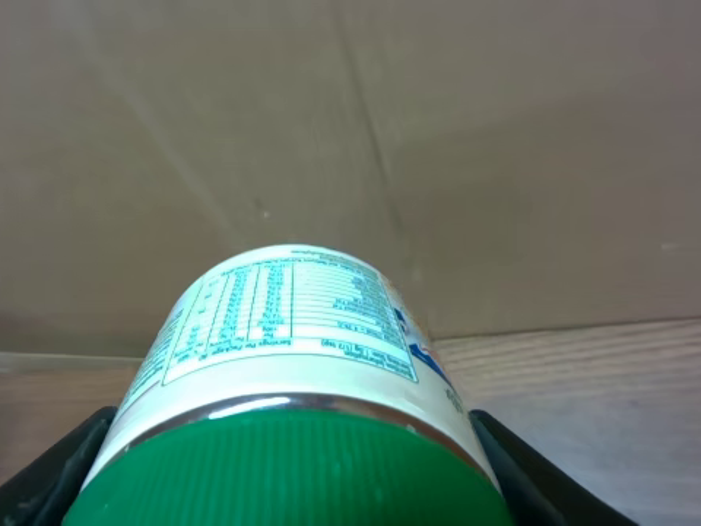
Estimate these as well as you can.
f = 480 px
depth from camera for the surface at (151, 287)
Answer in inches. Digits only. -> 19.1
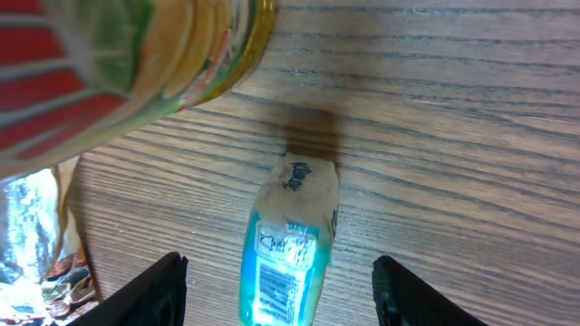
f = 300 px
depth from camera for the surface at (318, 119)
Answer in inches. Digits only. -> 4.9
